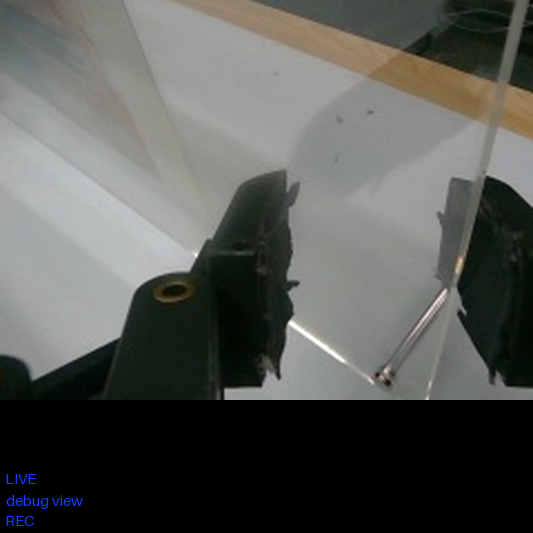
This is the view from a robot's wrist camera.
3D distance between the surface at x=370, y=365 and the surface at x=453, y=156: 122 mm.
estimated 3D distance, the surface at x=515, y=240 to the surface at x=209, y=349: 49 mm.
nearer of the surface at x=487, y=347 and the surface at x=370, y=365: The surface at x=487, y=347.
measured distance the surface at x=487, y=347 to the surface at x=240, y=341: 43 mm.
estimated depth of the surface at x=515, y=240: 73 mm.
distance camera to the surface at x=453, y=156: 73 mm.
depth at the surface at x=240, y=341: 80 mm.
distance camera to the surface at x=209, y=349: 62 mm.
